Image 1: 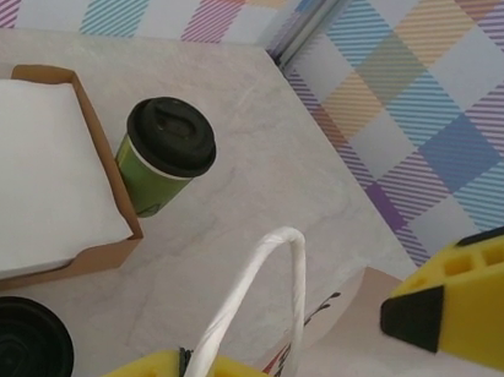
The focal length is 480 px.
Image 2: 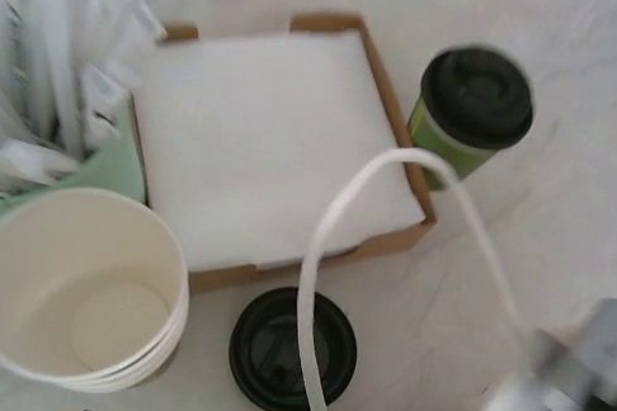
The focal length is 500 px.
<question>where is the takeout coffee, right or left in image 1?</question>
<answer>left</answer>
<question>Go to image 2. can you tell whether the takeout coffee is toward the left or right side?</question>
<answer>right</answer>
